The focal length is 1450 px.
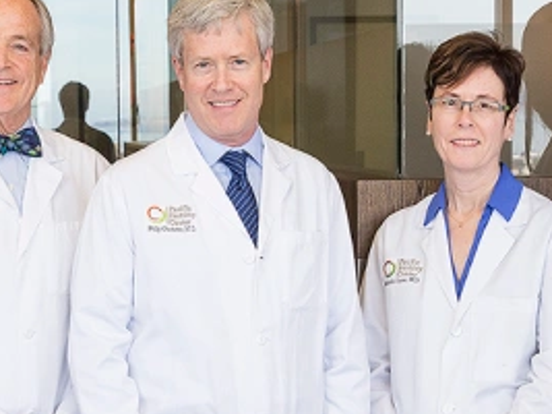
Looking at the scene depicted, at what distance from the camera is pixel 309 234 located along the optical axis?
2.61m

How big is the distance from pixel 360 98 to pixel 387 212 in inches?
19.1

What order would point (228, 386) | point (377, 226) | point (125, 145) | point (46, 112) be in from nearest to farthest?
point (228, 386) < point (377, 226) < point (125, 145) < point (46, 112)

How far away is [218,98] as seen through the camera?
8.35 feet

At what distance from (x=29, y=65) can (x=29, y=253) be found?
350 mm

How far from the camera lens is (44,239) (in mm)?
2684

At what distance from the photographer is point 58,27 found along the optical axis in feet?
33.1

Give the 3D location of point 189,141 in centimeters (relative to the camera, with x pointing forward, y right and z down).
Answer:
(261, -15, -12)

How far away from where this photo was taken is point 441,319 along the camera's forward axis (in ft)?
8.67

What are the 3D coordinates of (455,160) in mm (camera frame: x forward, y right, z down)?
(2665, 332, -86)

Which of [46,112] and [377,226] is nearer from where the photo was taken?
[377,226]

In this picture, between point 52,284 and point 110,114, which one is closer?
point 52,284

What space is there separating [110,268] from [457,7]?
1.15m

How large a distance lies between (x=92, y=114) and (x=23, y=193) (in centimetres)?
662

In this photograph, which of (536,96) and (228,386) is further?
(536,96)

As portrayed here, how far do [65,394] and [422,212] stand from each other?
758 mm

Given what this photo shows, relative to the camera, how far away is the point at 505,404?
2610mm

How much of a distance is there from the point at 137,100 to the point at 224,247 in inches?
195

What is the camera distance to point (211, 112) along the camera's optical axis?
2.56 meters

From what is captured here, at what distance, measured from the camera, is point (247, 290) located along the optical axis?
2.53 m

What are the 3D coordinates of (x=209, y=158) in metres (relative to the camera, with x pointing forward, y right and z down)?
(2.62, -0.12, -0.09)

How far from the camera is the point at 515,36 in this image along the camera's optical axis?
10.9ft

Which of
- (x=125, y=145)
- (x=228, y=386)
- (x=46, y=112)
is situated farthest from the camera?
(x=46, y=112)
